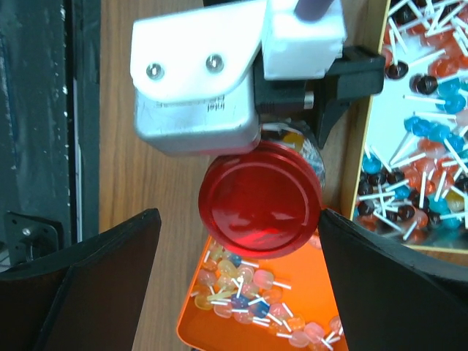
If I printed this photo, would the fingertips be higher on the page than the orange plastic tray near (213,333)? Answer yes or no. Yes.
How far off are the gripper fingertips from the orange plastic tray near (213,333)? I estimate 23.4 centimetres.
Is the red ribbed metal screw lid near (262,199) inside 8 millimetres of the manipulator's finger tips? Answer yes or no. No.
